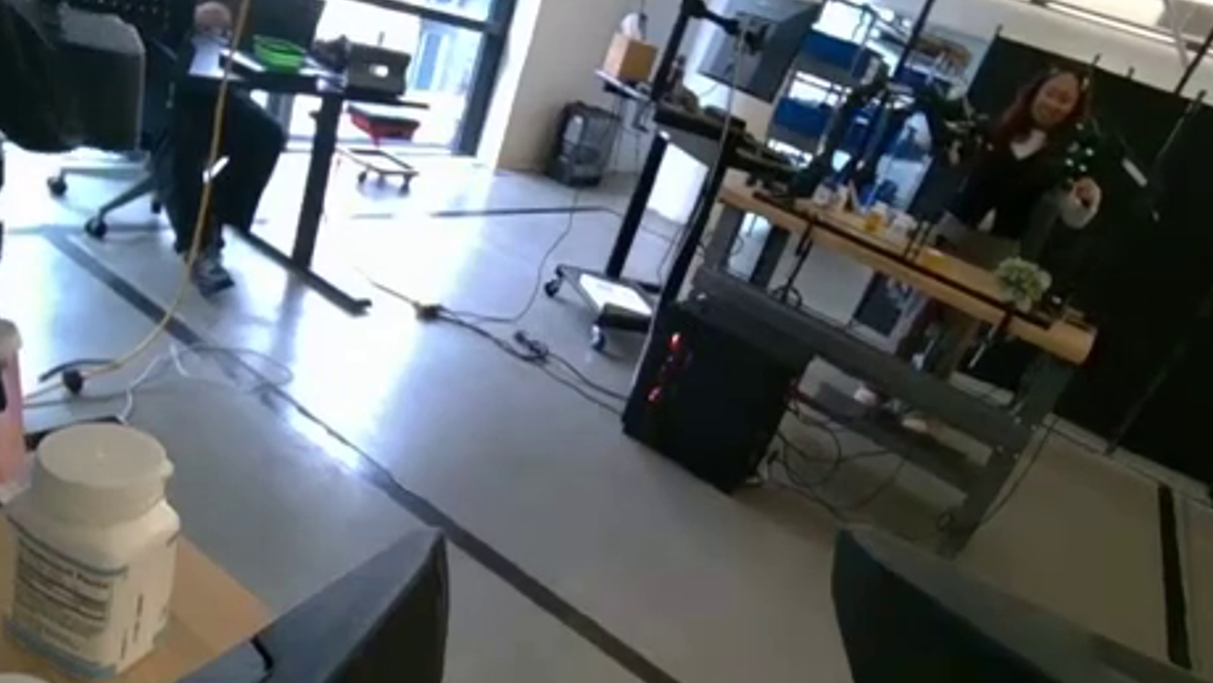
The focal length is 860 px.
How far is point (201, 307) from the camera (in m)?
2.730
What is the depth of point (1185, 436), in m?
3.782
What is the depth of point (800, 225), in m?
2.815
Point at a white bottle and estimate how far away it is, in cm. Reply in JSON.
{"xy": [96, 523], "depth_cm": 28.2}
